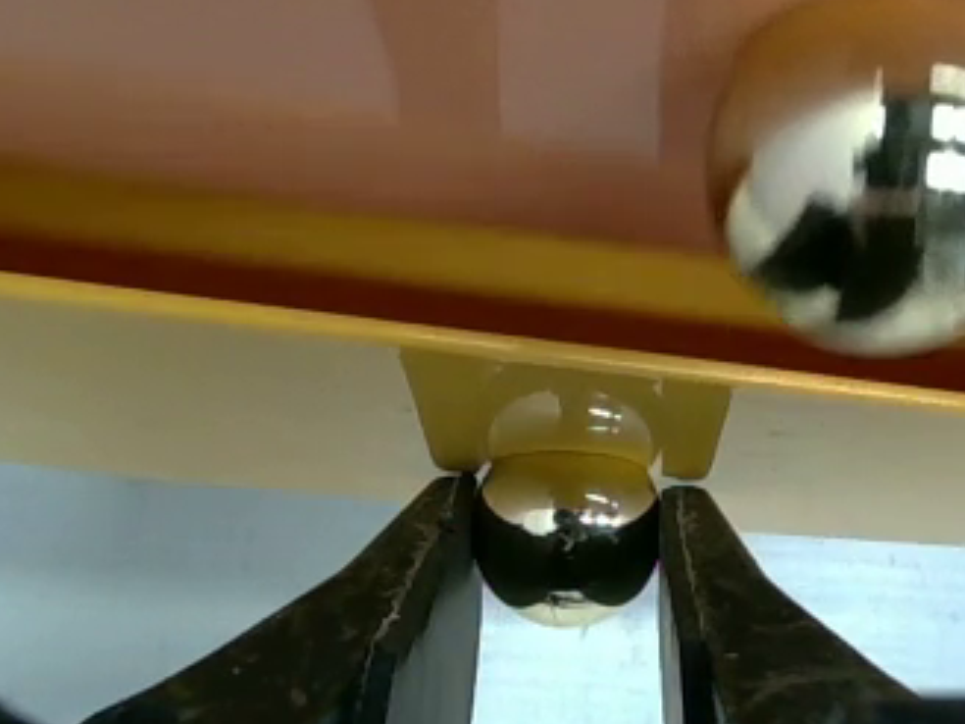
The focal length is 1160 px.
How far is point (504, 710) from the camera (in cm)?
26.3
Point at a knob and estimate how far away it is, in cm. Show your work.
Pixel: (566, 525)
Edges: (566, 454), (566, 625)
Size in the image = 625 - 454 = 171 px
Actual size ≈ 2.0 cm
Distance from the camera = focal length × actual size / size in the image = 1160 × 2.0 / 171 = 13.6 cm
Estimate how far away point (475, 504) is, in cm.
13.7
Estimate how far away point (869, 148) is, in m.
0.078
